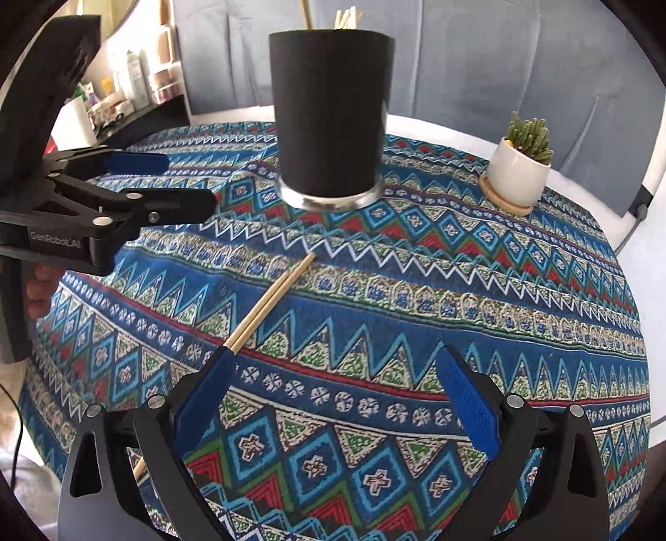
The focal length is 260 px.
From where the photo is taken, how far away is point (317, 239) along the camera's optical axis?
0.209 meters

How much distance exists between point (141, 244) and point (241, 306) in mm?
148

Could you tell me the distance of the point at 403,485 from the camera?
0.329 feet

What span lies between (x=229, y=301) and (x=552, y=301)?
277mm

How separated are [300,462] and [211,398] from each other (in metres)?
0.067

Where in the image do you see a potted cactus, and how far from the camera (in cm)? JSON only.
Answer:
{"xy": [520, 162], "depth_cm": 20.6}

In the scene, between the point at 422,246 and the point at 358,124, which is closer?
the point at 358,124

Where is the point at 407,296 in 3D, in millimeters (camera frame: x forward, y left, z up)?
(178, -54, -14)

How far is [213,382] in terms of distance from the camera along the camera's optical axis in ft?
0.276

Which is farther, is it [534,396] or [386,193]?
[386,193]

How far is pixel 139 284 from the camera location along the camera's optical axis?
0.179 metres

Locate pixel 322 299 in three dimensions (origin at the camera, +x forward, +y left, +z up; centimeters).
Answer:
(17.5, 0.6, -1.5)

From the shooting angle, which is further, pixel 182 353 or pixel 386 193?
pixel 386 193

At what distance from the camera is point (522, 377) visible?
0.441ft

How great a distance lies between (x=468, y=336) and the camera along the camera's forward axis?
6.15 inches

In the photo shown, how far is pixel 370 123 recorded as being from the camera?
0.181 metres

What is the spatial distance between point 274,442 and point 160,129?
72.4 cm

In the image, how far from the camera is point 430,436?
0.118 metres
